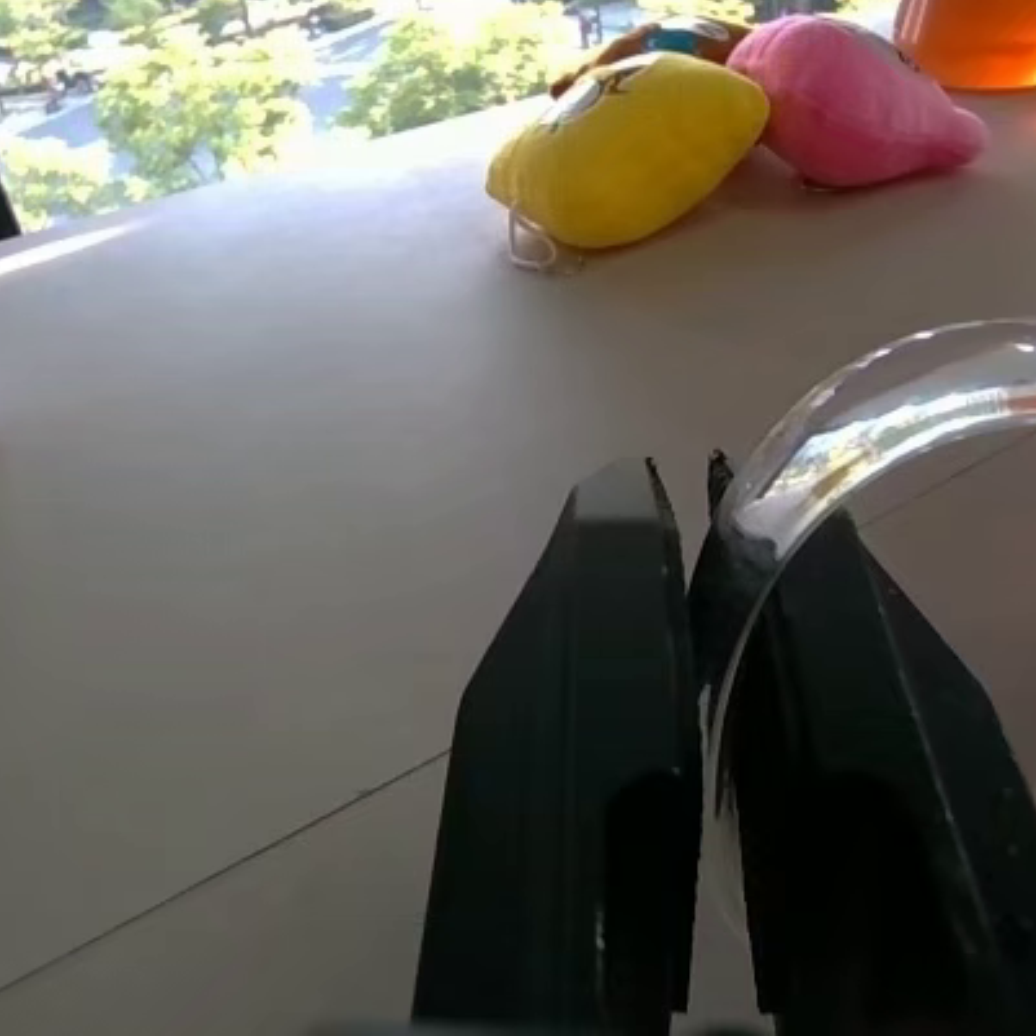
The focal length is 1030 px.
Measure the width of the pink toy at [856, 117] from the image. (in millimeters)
58mm
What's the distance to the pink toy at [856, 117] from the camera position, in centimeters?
40.3cm
